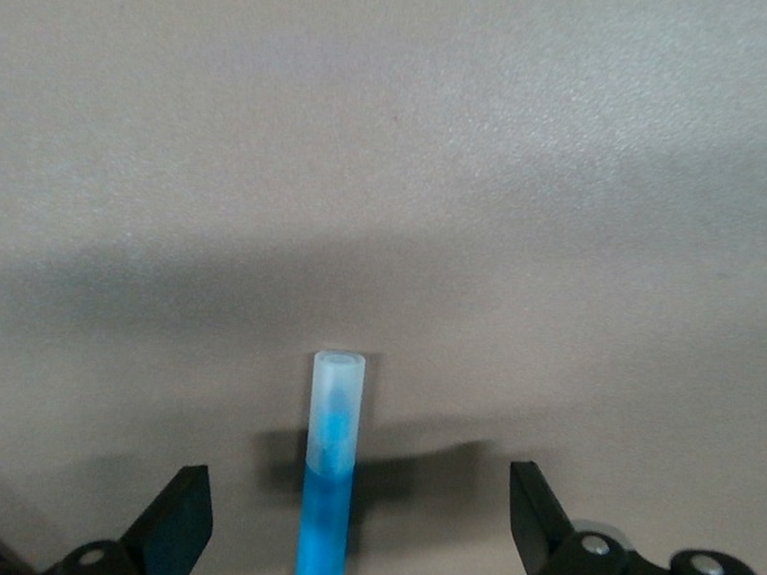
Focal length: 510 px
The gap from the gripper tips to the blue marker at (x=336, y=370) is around 1.5 in.
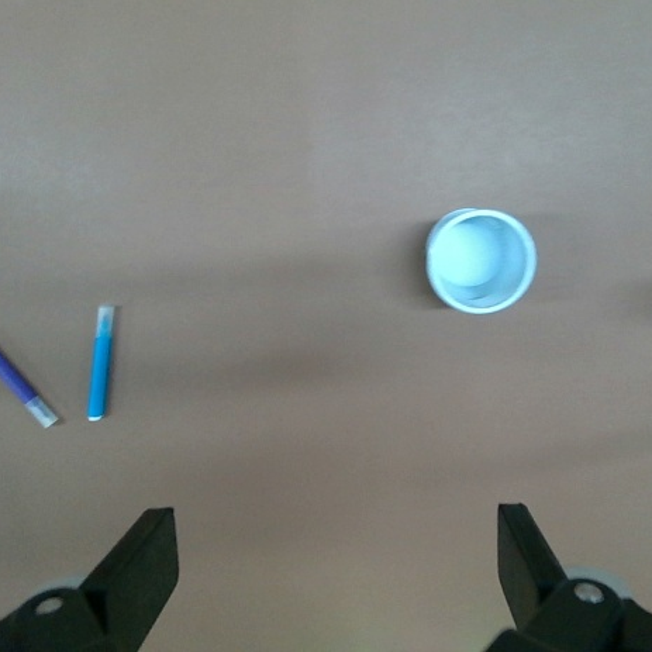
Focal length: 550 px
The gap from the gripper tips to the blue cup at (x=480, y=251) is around 16.7 in.
